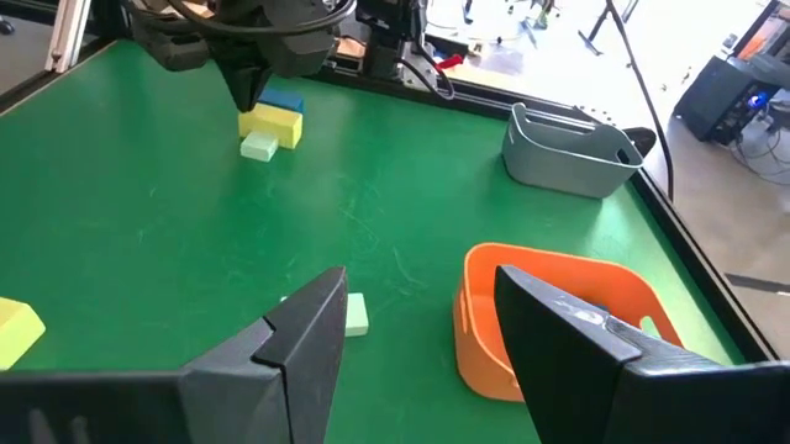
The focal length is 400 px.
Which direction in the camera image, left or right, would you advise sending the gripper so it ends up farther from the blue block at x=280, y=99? right
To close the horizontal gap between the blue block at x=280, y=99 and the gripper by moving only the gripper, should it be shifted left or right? left
